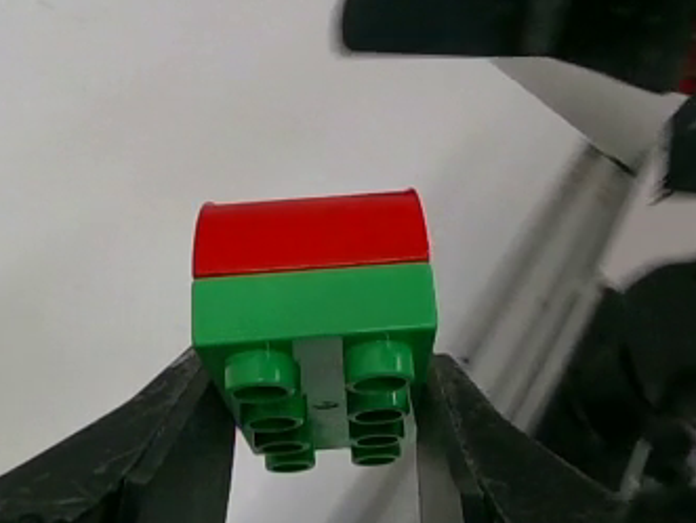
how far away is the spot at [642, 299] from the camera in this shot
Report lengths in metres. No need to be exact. Close to 0.48 metres.
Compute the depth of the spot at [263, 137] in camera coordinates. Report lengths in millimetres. 596 millimetres.
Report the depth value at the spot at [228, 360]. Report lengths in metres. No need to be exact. I'd say 0.11 metres.
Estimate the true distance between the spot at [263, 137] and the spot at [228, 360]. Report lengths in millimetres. ~500 millimetres
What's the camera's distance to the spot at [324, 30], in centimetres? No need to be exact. I'd estimate 68 centimetres.
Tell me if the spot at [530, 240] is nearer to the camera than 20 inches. no
